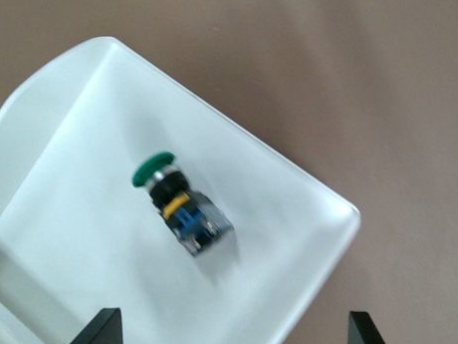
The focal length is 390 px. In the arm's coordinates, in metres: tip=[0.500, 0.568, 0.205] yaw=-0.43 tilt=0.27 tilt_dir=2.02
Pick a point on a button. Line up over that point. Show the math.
Button: pixel (180, 207)
Where the gripper would land: (286, 267)
Error right in the image ≈ -0.070 m
Error up in the image ≈ 0.047 m
Image right, in the arm's axes = (cos(yaw), sin(yaw)) = (cos(-0.43), sin(-0.43)) = (0.909, -0.417)
Image up, in the arm's axes = (-sin(yaw), cos(yaw)) = (0.417, 0.909)
Move = error right · image right + error up · image up = -0.070 · (0.909, -0.417) + 0.047 · (0.417, 0.909) = (-0.044, 0.072) m
Goal = tip + move = (0.500, 0.568) + (-0.044, 0.072) = (0.456, 0.640) m
Distance to move = √((-0.044)² + 0.072²) = 0.084 m
Lined up already (within 0.02 m)? 0.084 ≥ 0.02, so no
